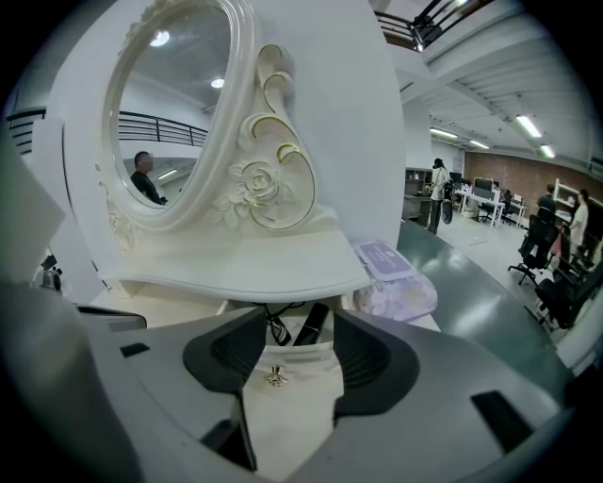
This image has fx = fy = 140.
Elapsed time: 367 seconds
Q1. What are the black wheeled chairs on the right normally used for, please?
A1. Sitting at a desk

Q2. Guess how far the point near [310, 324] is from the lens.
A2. 0.156 m

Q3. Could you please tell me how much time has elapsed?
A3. The elapsed time is 367 seconds.

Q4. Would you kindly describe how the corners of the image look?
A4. The corners are dark, with the scene showing in a rounded, fisheye-like view.

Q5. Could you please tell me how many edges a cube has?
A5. A cube has 12 edges.

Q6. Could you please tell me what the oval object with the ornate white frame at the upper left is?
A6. It is a mirror.

